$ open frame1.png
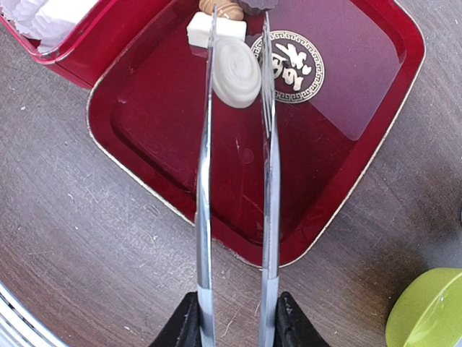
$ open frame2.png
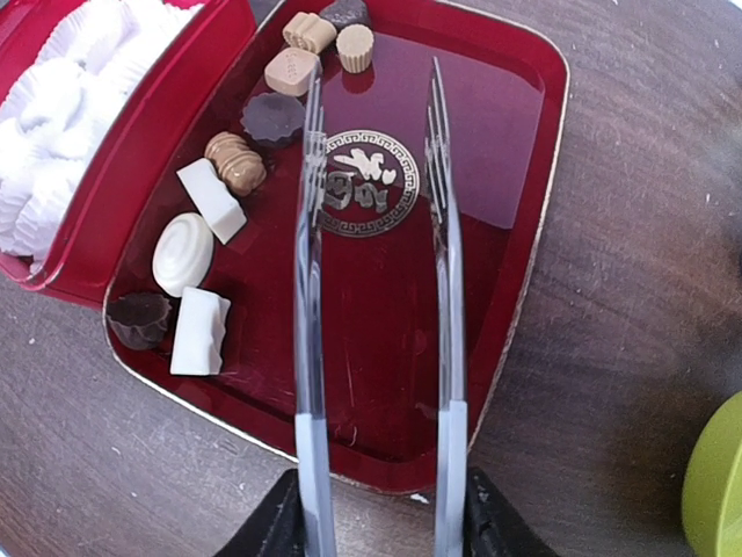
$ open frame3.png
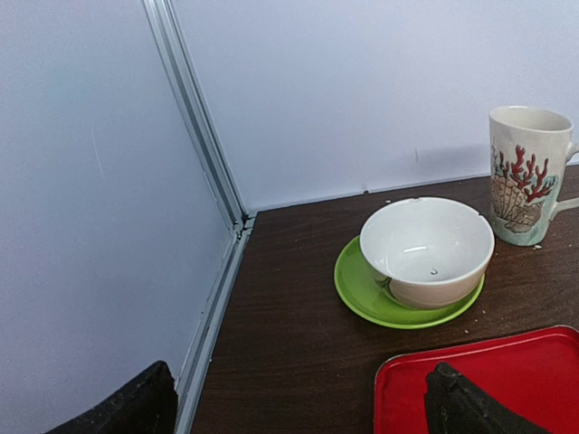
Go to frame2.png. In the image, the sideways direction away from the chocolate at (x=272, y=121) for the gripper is right.
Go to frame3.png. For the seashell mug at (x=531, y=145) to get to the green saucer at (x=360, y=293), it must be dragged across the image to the left.
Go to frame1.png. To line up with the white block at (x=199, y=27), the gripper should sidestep left.
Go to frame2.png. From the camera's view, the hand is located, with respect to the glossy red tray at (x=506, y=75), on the left.
